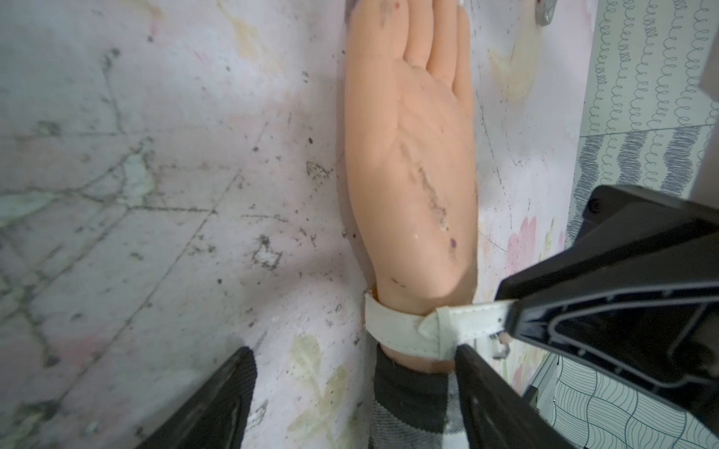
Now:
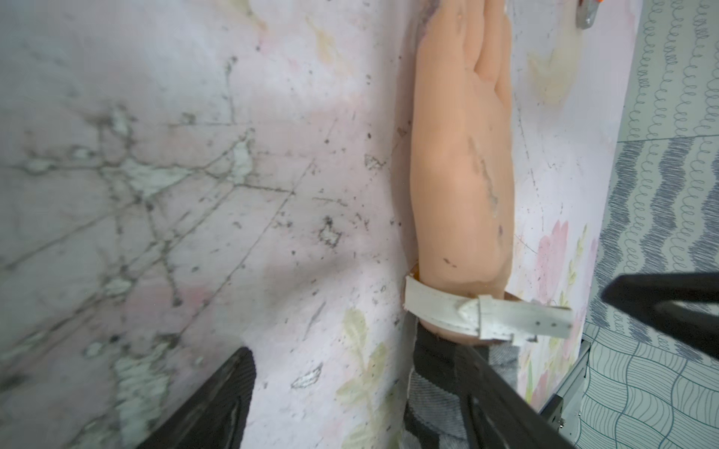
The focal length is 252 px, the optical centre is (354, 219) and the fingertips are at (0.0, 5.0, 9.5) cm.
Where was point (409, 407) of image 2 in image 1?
[370, 436]
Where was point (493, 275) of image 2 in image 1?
[448, 291]
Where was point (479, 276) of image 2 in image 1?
[434, 294]
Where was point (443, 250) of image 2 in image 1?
[389, 269]
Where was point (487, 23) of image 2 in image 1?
[437, 16]
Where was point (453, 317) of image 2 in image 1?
[411, 338]
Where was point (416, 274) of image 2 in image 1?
[375, 292]
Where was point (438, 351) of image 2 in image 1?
[395, 379]
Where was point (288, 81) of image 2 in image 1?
[197, 79]
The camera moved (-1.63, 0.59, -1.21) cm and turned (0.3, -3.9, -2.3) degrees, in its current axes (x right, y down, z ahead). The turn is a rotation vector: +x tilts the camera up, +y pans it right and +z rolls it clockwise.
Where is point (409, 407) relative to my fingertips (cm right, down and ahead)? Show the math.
Same point in image 1: (370, 436)
Lens distortion: small
Without the rotation = (370, 436) rotated by (-0.3, 3.9, 2.3) degrees = (379, 440)
Parallax in y = 440 − 407 = 33 px
Pixels from centre = 440 − 219 = 221 px
Depth = (focal length × move down − pixels from centre × move ahead) ÷ parallax = (252 × 0.59 − 221 × (-1.21)) ÷ 33 = (148.68 − (-267.41)) ÷ 33 = 416.09 ÷ 33 = 12.6 cm
Right of the camera ≈ 2.8 cm
Down from the camera ≈ 8.8 cm
From the fingertips = (right, down, depth) − fingertips = (2.8, 8.8, 12.6) − (0.0, 5.0, 9.5) = (2.8, 3.8, 3.1) cm
Is that point where the fingertips would close? no
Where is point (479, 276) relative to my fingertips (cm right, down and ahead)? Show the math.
Same point in image 1: (434, 294)
Lens distortion: small
Without the rotation = (434, 294) rotated by (-0.3, 3.9, 2.3) degrees = (450, 301)
Parallax in x = 450 − 479 = -29 px
Pixels from centre = 450 − 354 = 96 px
Depth = (focal length × move right − pixels from centre × move ahead) ÷ parallax = (252 × (-1.63) − 96 × (-1.21)) ÷ (-29) = (-410.76 − (-116.16)) ÷ (-29) = -294.6 ÷ (-29) = 10.2 cm
Right of the camera = (x − centre x) × depth ÷ focal length = (479 − 354) × 10.2 ÷ 252 = 5.1 cm
Down from the camera = (y − centre y) × depth ÷ focal length = (276 − 219) × 10.2 ÷ 252 = 2.3 cm
From the fingertips = (right, down, depth) − fingertips = (5.1, 2.3, 10.2) − (0.0, 5.0, 9.5) = (5.1, -2.7, 0.7) cm
Is that point where the fingertips would close? no
